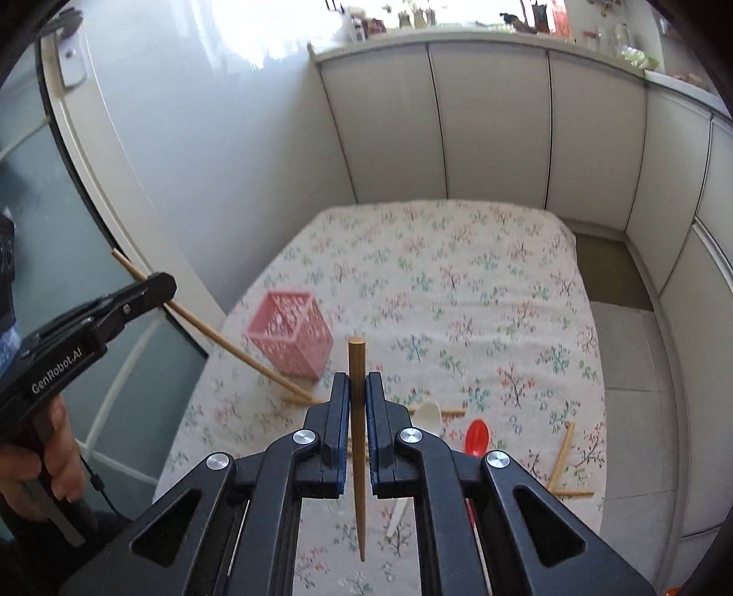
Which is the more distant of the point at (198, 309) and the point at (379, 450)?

The point at (198, 309)

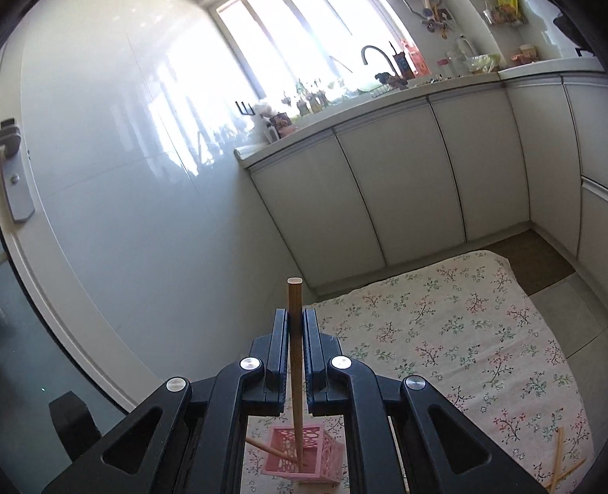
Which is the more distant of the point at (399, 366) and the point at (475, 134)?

The point at (475, 134)

